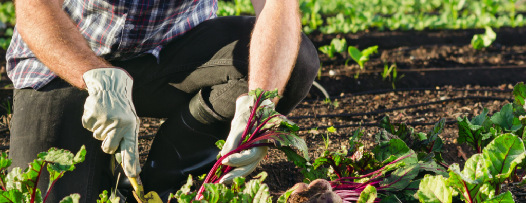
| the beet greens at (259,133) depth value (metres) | 0.87 |
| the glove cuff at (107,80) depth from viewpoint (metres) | 0.89 |
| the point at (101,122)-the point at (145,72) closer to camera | point at (101,122) |
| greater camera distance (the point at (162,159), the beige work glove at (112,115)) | point at (162,159) |
